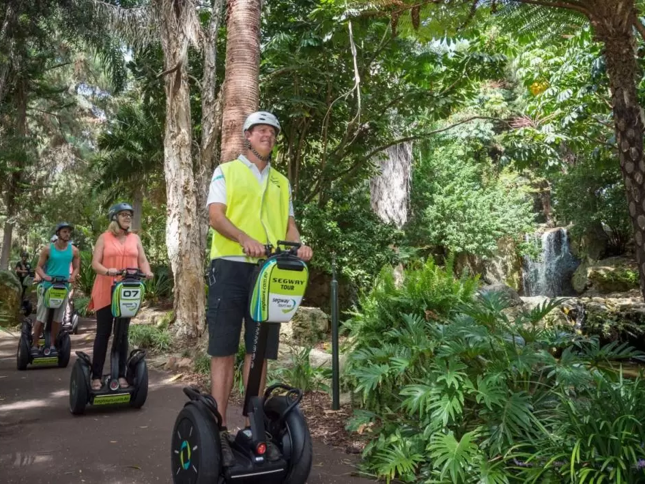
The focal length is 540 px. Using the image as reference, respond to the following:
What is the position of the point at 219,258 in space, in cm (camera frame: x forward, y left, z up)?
(312, 59, -9)

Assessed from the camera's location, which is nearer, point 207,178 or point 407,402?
point 407,402

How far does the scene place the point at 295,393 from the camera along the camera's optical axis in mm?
3073

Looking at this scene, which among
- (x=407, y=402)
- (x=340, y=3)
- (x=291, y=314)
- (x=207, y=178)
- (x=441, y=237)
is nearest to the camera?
(x=291, y=314)

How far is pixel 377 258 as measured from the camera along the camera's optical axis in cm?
1173

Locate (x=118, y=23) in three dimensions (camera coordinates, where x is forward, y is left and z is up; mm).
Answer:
(11672, 4406, 4716)

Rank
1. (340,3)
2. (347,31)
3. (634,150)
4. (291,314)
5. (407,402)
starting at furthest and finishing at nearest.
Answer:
1. (347,31)
2. (340,3)
3. (634,150)
4. (407,402)
5. (291,314)

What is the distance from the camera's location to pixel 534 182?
2630 centimetres

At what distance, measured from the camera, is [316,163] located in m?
13.7

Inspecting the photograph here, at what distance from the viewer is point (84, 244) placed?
1055 inches

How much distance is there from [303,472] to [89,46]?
13.4 meters

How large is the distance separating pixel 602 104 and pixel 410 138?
3.95 m

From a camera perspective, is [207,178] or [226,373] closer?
[226,373]

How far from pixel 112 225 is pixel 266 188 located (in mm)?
2968

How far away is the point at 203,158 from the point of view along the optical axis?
9601 mm

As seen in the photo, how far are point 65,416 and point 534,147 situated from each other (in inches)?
373

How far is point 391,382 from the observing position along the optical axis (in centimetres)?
433

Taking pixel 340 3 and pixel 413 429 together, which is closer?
pixel 413 429

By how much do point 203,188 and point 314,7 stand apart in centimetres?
413

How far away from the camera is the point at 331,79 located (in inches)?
433

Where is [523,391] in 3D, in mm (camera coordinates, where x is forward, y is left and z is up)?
(3127, -1167, -869)

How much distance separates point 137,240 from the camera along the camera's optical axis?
576cm

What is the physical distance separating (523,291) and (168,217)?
1760 centimetres
